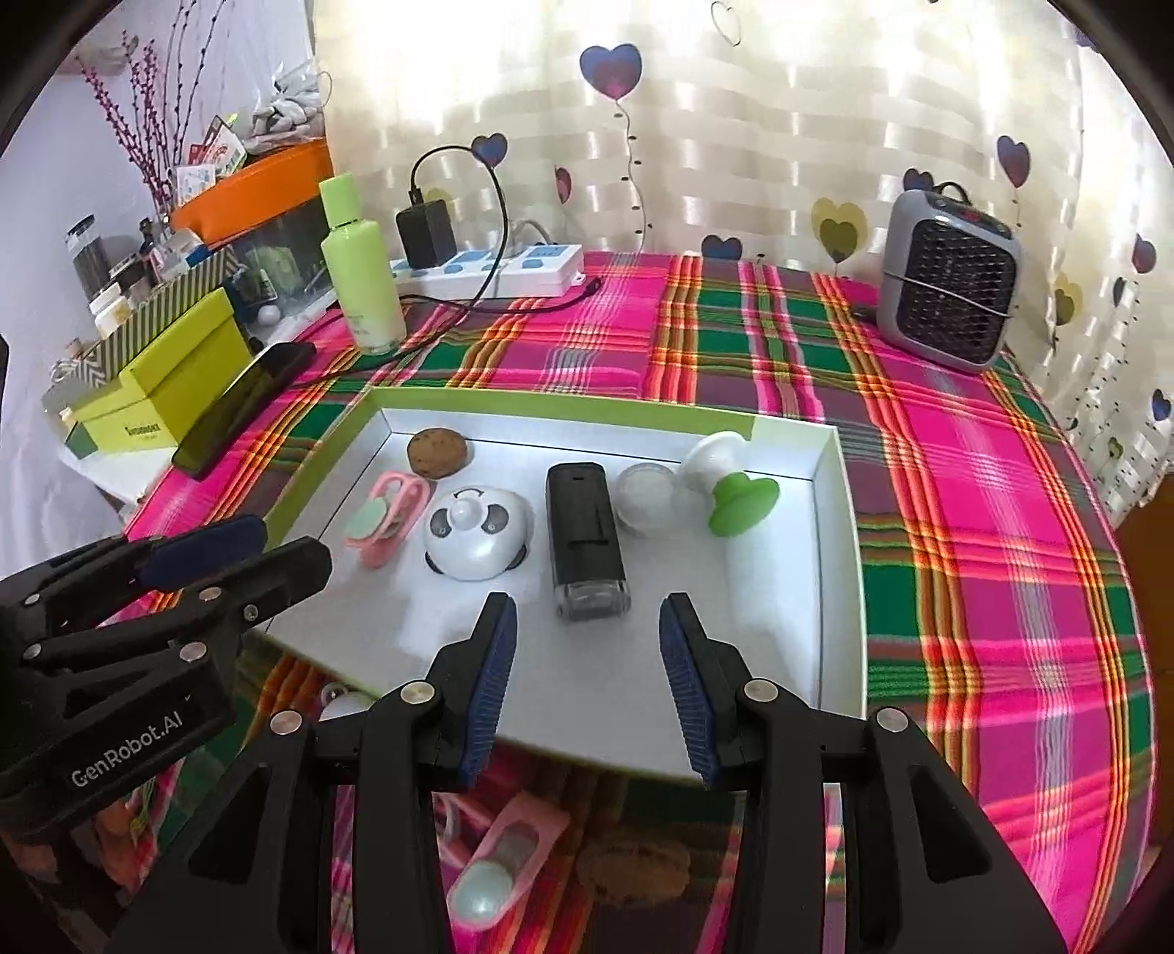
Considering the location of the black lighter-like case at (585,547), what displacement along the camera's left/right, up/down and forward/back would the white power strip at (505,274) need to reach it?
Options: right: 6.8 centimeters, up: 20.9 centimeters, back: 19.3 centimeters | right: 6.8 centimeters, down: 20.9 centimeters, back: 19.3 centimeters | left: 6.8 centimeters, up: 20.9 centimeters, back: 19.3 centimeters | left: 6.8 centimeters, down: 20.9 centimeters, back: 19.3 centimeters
right: 6.8 centimeters, down: 20.9 centimeters, back: 19.3 centimeters
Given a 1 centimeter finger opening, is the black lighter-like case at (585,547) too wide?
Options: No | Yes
Yes
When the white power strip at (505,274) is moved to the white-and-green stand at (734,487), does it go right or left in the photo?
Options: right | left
right
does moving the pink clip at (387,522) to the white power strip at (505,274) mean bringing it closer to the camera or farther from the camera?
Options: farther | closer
farther
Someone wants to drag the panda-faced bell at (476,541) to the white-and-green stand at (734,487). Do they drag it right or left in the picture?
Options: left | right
right
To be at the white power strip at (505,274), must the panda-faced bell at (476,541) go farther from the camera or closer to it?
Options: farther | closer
farther
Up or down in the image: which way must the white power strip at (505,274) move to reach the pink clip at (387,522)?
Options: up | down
down
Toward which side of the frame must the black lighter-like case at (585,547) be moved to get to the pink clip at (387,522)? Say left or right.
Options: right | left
left
